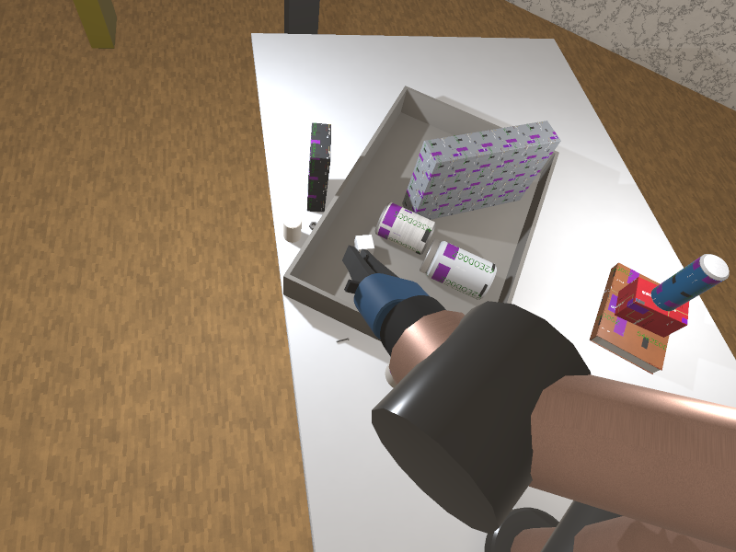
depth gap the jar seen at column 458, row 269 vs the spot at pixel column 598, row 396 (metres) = 0.614
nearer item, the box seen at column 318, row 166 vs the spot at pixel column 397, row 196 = box seen at column 318, row 166
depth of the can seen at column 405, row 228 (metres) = 0.947
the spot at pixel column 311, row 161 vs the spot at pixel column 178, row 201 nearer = spot at pixel column 311, row 161
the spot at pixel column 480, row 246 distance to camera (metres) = 1.038
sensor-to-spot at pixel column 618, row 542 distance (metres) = 0.476
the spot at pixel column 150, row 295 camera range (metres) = 1.632
